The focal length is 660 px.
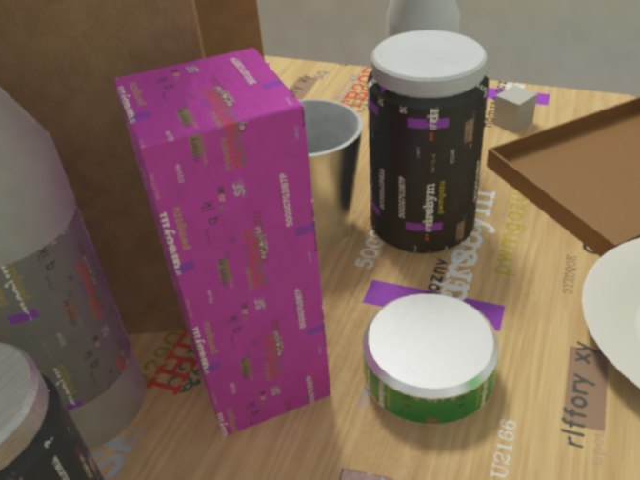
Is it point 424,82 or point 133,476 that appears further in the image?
point 424,82

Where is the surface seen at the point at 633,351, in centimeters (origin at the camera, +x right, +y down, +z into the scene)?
(20.3, 7.3, 42.1)

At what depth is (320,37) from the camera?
3.040 ft

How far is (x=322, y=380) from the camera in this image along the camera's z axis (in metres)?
0.411

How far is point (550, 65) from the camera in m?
0.834

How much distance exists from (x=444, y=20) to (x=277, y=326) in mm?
295

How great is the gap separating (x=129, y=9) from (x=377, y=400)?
10.35 inches

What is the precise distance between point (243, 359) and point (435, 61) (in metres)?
0.233

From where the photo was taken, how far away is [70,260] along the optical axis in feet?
1.107

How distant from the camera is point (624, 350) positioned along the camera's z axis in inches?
16.41

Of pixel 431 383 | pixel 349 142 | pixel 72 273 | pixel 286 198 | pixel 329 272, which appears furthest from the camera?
pixel 329 272

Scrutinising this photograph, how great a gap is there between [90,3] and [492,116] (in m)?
0.455

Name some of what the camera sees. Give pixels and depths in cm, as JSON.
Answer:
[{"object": "box", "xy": [235, 228], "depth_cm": 31.5}, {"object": "block", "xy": [514, 109], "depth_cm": 63.4}, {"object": "jar", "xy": [426, 138], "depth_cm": 44.7}, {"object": "can", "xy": [430, 359], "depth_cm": 39.6}]

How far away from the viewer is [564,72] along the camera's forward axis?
834 mm

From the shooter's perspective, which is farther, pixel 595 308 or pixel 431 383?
pixel 595 308

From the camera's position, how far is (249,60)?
32.9cm

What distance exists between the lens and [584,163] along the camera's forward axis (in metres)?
0.596

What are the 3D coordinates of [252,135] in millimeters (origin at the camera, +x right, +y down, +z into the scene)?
(-29, -45, 289)
